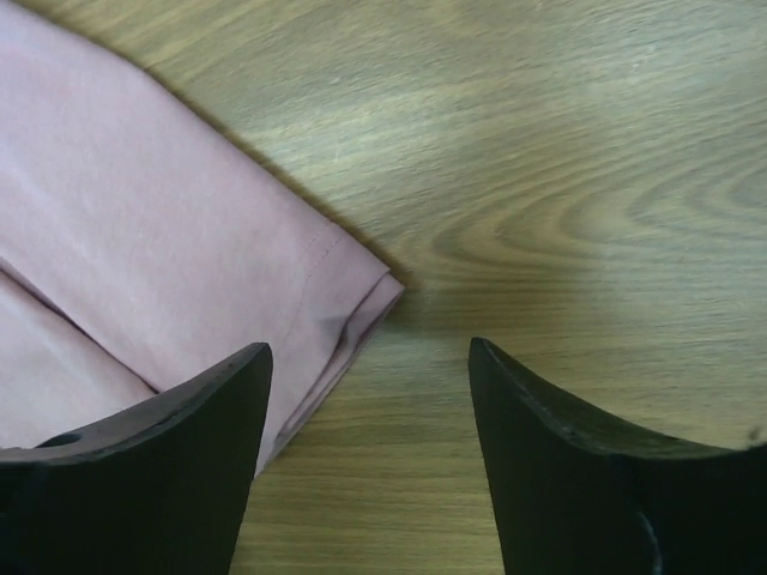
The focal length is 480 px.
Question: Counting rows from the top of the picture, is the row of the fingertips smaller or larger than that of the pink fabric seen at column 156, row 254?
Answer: Larger

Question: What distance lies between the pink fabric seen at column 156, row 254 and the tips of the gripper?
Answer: About 11.0 cm

